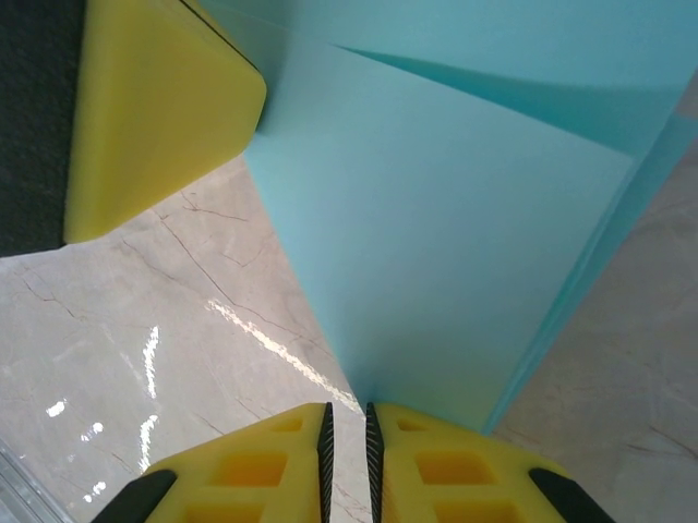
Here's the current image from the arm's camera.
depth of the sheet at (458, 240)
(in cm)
7.3 centimetres
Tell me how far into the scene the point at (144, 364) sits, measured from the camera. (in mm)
144 millimetres
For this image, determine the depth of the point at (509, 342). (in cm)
7.4 centimetres
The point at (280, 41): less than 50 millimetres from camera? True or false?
false
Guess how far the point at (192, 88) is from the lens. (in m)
0.062 metres
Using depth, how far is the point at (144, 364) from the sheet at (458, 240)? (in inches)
4.7 inches
